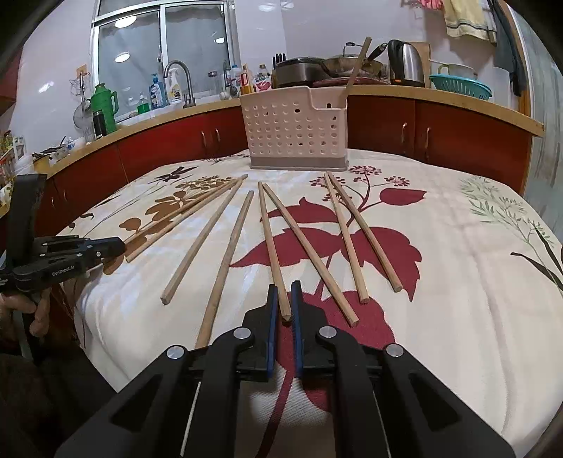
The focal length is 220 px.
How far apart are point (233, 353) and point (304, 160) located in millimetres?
336

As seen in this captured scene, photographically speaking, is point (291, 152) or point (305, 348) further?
point (291, 152)

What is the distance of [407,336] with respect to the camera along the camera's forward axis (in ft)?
0.332

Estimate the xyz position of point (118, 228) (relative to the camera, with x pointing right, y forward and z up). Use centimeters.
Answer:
(-25.8, 26.7, 1.4)

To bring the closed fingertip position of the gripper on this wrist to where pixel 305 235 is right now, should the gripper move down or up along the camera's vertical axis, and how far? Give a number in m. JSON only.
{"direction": "up", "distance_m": 0.039}

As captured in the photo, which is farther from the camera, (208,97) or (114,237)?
(208,97)

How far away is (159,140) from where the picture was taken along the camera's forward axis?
2.319 ft

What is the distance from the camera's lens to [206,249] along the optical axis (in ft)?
0.641

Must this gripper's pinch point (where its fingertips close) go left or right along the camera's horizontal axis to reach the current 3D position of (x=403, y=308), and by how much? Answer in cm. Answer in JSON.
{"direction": "right", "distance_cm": 7.7}

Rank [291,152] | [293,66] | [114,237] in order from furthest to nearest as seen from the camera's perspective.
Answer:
1. [293,66]
2. [291,152]
3. [114,237]

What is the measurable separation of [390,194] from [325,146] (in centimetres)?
13.4

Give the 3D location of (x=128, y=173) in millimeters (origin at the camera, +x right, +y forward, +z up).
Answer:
(-625, 686, 261)

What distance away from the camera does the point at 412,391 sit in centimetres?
4.3

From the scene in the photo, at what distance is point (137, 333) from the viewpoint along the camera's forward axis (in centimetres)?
11.8

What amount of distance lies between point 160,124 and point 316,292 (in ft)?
2.921

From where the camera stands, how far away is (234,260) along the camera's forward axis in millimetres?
178

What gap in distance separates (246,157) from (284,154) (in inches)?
7.02

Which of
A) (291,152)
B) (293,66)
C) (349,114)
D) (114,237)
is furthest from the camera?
(293,66)

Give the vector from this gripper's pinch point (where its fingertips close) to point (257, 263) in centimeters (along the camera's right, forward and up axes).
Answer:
(-2.1, 4.3, 1.6)

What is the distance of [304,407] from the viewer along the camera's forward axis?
0.256 ft

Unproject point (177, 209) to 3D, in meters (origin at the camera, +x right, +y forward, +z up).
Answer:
(-0.151, 0.282, 0.041)

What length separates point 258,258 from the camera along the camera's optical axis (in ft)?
0.583

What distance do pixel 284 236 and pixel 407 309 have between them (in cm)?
12.4

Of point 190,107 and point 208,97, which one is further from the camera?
point 208,97

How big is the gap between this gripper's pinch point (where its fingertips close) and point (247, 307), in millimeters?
27

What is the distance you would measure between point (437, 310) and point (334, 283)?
0.250 feet

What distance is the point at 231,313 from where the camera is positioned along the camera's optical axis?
0.133m
